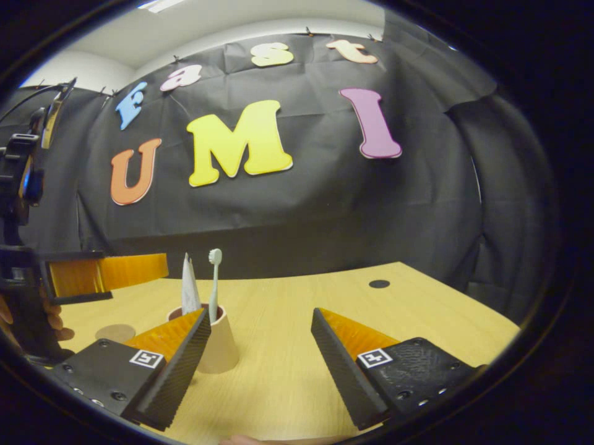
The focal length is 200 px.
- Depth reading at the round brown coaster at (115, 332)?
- 0.201 meters
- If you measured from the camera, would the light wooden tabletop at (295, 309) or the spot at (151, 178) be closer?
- the light wooden tabletop at (295, 309)
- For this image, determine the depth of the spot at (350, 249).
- 0.573 meters
